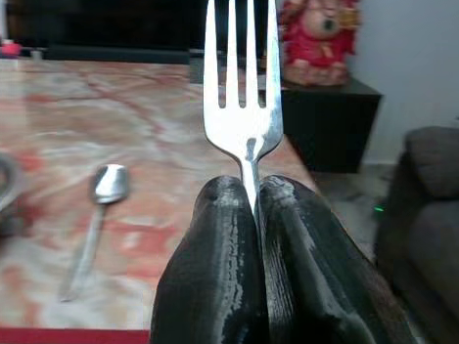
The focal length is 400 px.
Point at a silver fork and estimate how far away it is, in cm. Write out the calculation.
Position in the image: (250, 131)
Edge pixels: (203, 112), (281, 109)
Apparent span = √((281 − 203)² + (112 − 109)²) = 78 px
True span ≈ 2.3 cm
Distance = focal length × true span / apparent span = 400 × 2.3 / 78 = 11.8 cm
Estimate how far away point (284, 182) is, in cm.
8.8
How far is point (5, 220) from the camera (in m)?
0.31
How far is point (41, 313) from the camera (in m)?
0.25
